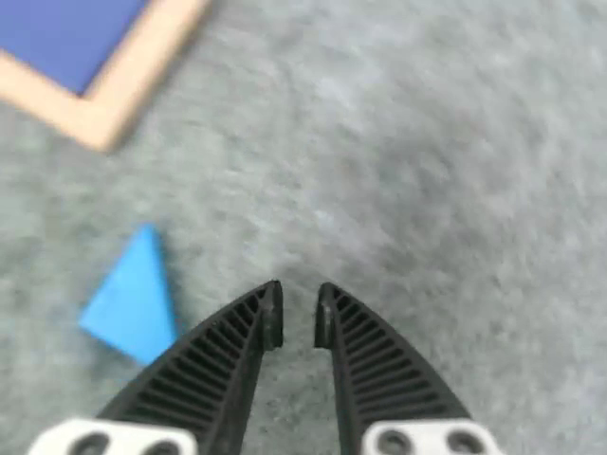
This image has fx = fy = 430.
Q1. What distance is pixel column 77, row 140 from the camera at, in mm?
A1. approximately 132 millimetres

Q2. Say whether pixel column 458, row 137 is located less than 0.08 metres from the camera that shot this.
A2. no

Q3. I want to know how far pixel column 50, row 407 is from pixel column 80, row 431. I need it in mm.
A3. approximately 68 millimetres

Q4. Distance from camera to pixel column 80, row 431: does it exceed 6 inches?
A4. no

